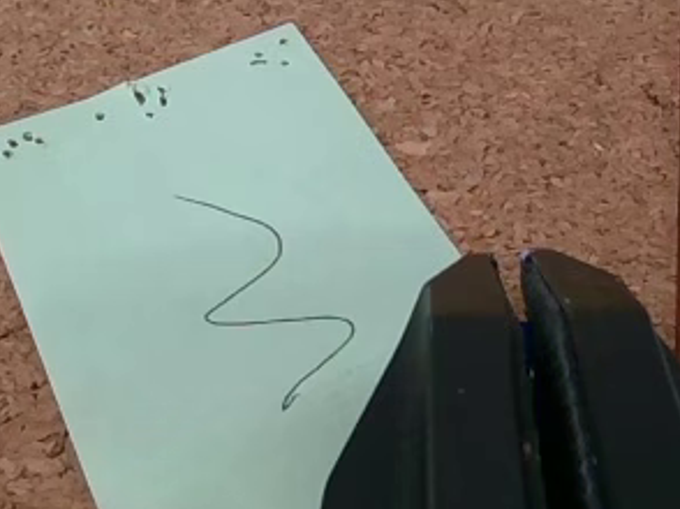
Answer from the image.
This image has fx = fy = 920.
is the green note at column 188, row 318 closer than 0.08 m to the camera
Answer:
nope
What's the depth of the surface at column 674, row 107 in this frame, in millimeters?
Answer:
Roughly 131 mm.
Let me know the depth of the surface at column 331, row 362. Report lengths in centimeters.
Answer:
Approximately 11.0 cm.
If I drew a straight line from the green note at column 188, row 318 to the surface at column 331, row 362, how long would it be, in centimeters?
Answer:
Somewhere around 1.9 cm.
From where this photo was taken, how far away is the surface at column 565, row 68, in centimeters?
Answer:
Close to 13.6 cm.
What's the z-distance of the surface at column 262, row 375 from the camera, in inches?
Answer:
4.3 in or so.
